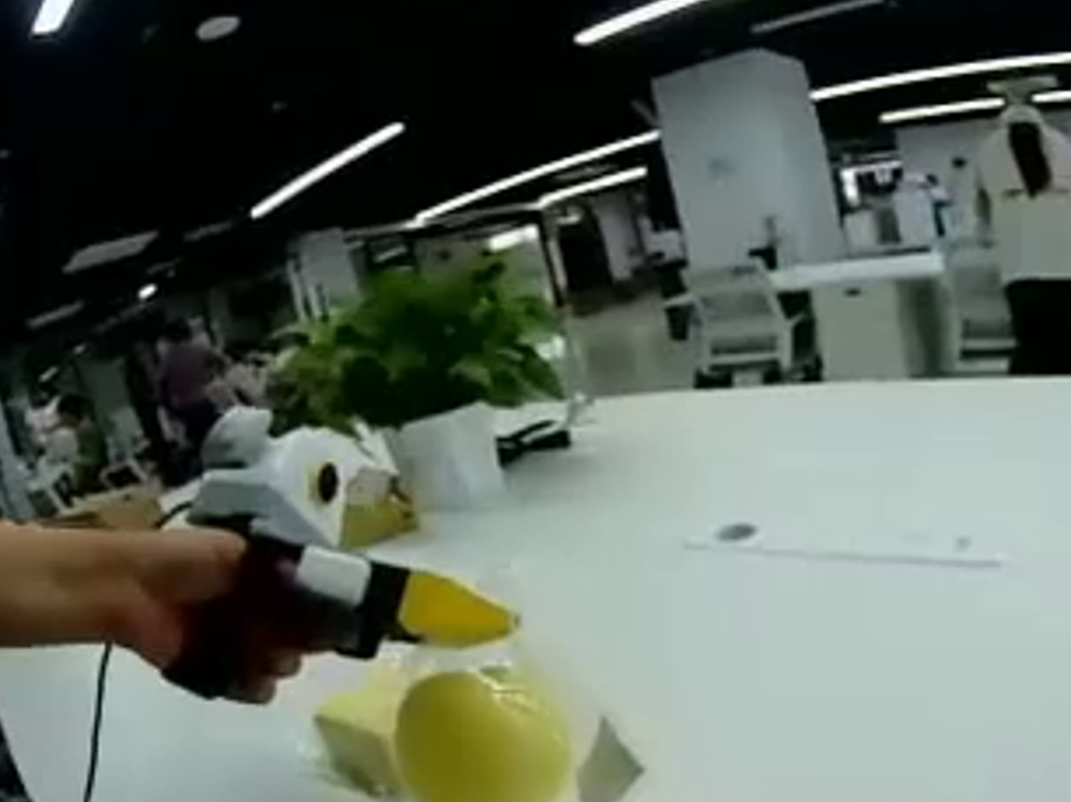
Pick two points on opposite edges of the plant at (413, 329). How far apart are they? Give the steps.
Actual size ≈ 18.4 cm
Edge pixels: (408, 273), (423, 419)
Size in pixels = sqrt((423 - 408)^2 + (419 - 273)^2) = 147 px
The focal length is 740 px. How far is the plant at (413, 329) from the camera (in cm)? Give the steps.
Distance from the camera = focal length * actual size / size in pixels = 740 * 18.4 / 147 = 92.6 cm
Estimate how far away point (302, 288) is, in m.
5.113
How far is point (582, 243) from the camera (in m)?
5.530
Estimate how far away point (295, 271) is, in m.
5.128
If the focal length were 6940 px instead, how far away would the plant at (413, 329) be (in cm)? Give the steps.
Distance from the camera = focal length * actual size / size in pixels = 6940 * 18.4 / 147 = 868.7 cm
